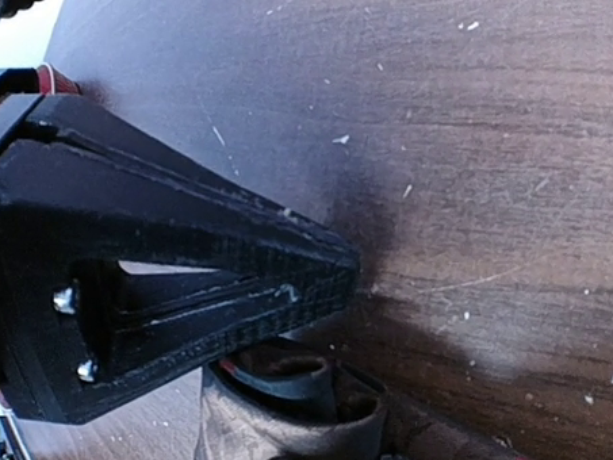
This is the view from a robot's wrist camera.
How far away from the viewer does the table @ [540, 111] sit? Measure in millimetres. 90 mm
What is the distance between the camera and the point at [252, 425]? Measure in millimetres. 89 mm
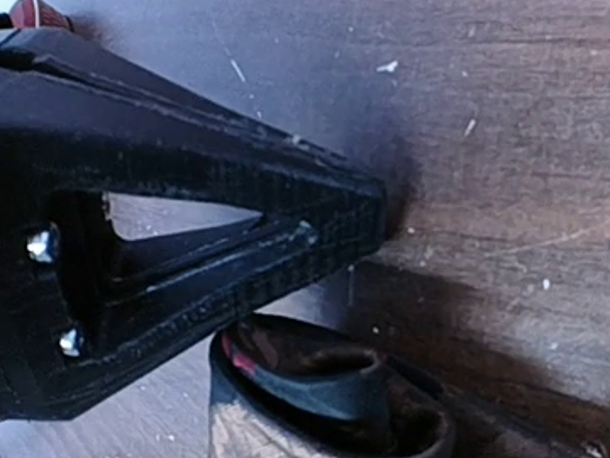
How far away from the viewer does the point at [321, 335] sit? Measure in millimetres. 109 mm
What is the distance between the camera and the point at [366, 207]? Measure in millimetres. 108 mm
